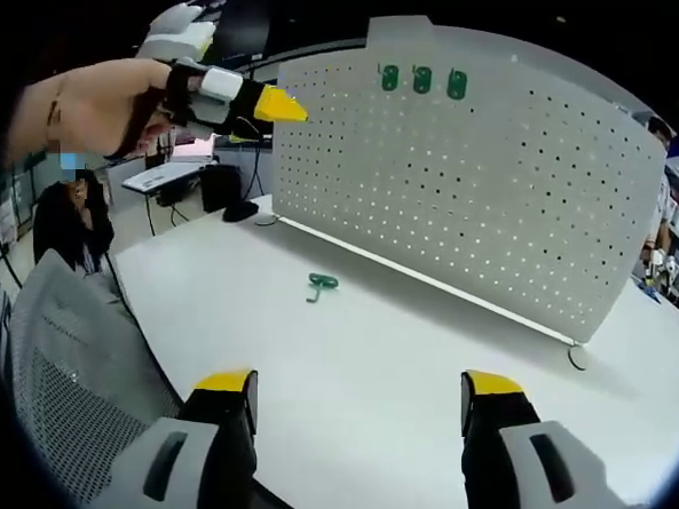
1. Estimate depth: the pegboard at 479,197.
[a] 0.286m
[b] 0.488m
[a] 0.286m
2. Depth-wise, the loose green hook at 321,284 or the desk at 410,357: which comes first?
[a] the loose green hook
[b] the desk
[b] the desk
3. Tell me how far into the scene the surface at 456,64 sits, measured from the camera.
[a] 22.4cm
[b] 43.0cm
[a] 22.4cm
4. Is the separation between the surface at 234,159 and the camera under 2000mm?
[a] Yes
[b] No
[b] No
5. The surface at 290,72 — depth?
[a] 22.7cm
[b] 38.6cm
[b] 38.6cm
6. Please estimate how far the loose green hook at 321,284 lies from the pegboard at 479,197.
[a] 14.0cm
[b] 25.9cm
[b] 25.9cm
